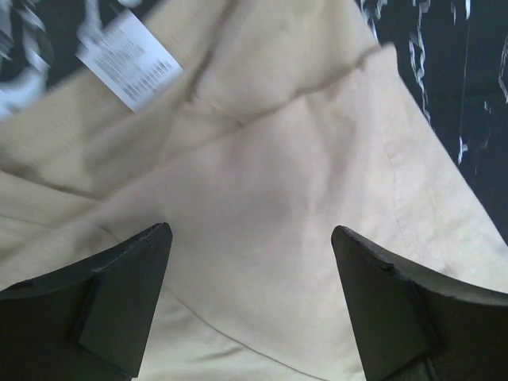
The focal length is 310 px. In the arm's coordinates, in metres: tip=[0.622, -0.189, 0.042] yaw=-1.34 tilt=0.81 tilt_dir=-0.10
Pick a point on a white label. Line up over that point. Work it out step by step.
White label: pixel (128, 59)
Going straight down, the gripper lands at: (238, 223)
Offset right in the picture ≈ -0.054 m
Offset up in the picture ≈ 0.081 m
Picture right, in the arm's axes = (cos(yaw), sin(yaw)) = (cos(-1.34), sin(-1.34)) = (0.229, -0.973)
Picture up, in the arm's axes = (-sin(yaw), cos(yaw)) = (0.973, 0.229)
Move = offset right × picture right + offset up × picture up = -0.054 × (0.229, -0.973) + 0.081 × (0.973, 0.229) = (0.066, 0.071) m
Goal = tip + move = (0.622, -0.189) + (0.066, 0.071) = (0.688, -0.118) m
Distance to move = √(0.066² + 0.071²) = 0.097 m
Lined up before moving (within 0.02 m)? 0.097 ≥ 0.02, so no
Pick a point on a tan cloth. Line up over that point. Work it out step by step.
Tan cloth: pixel (290, 134)
Going straight down, the gripper lands at: (238, 223)
Offset right in the picture ≈ 0.029 m
Offset up in the picture ≈ 0.050 m
Picture right, in the arm's axes = (cos(yaw), sin(yaw)) = (cos(-1.34), sin(-1.34)) = (0.229, -0.973)
Picture up, in the arm's axes = (-sin(yaw), cos(yaw)) = (0.973, 0.229)
Move = offset right × picture right + offset up × picture up = 0.029 × (0.229, -0.973) + 0.050 × (0.973, 0.229) = (0.055, -0.017) m
Goal = tip + move = (0.622, -0.189) + (0.055, -0.017) = (0.677, -0.206) m
Distance to move = √(0.055² + (-0.017)²) = 0.058 m
Lined up before moving (within 0.02 m)? 0.058 ≥ 0.02, so no
